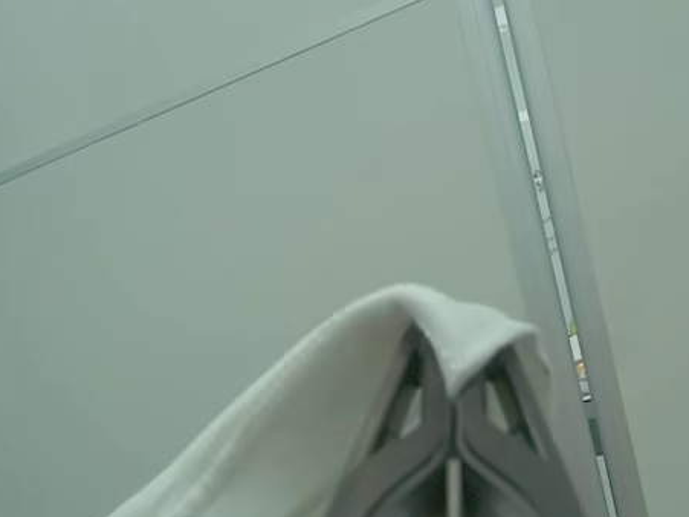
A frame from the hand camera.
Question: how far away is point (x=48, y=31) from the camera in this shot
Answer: Roughly 1064 millimetres.

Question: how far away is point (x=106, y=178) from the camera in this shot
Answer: Roughly 1004 millimetres.

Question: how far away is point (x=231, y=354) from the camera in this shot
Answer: Roughly 906 millimetres.

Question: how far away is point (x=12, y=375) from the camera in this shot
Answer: Roughly 1071 millimetres.

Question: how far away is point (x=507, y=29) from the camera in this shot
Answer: Roughly 769 millimetres.

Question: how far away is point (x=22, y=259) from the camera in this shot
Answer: Roughly 1067 millimetres.

